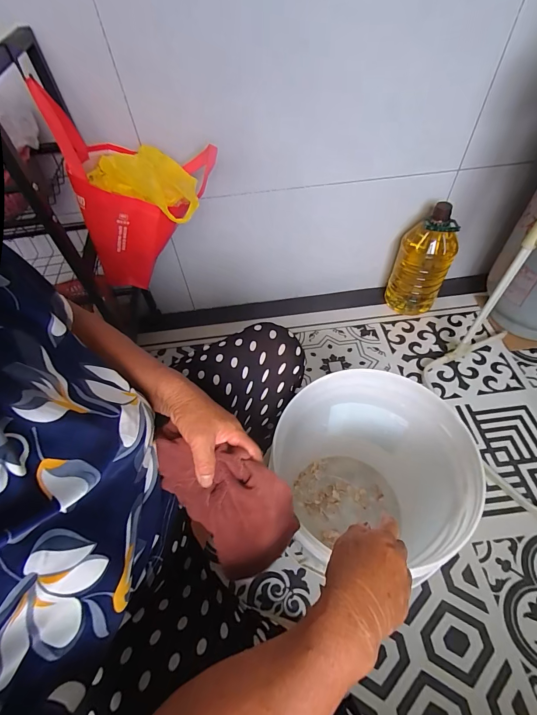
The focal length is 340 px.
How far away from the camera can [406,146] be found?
0.846 meters

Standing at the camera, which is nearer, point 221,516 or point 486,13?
point 221,516

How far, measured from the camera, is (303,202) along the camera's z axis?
3.093 ft

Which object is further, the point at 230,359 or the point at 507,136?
the point at 507,136

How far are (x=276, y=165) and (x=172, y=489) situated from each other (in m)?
0.854

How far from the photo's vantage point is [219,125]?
33.91 inches

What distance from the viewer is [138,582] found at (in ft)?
1.177

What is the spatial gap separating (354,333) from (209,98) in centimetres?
74.7

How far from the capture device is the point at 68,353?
0.313m

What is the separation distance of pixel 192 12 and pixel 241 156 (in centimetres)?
28.7

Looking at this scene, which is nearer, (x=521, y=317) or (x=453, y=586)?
(x=453, y=586)

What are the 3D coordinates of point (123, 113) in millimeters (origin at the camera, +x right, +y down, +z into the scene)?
(-307, -516, 719)

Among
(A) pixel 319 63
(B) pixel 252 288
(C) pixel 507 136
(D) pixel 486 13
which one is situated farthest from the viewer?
(B) pixel 252 288

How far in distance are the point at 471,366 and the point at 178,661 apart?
991 mm

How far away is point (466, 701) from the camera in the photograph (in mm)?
591

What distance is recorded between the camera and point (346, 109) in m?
0.804

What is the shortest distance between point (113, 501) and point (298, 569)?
1.863ft

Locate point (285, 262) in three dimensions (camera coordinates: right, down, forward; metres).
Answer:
(0.056, -0.315, 1.126)

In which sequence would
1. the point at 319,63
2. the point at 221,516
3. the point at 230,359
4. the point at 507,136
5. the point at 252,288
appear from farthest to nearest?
the point at 252,288, the point at 507,136, the point at 319,63, the point at 230,359, the point at 221,516

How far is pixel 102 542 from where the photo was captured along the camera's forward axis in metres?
0.277

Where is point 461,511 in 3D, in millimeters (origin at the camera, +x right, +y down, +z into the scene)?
(277, 222, 485)

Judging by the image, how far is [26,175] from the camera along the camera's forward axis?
0.514 metres

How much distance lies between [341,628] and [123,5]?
3.523 feet
